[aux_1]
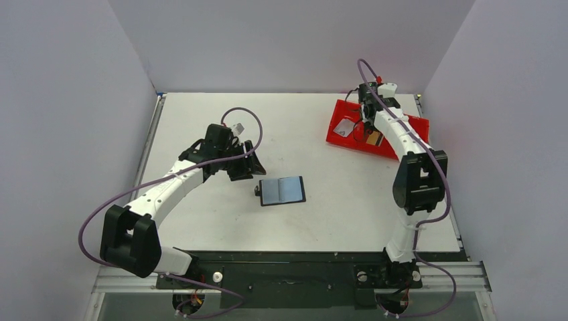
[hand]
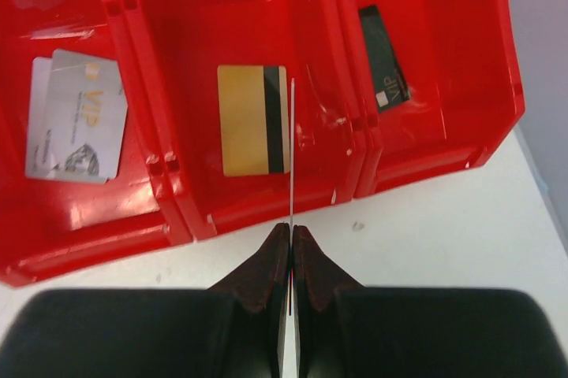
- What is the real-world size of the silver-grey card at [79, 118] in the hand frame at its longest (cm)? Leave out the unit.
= 8.4
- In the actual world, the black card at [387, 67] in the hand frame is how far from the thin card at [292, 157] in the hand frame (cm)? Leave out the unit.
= 11.3
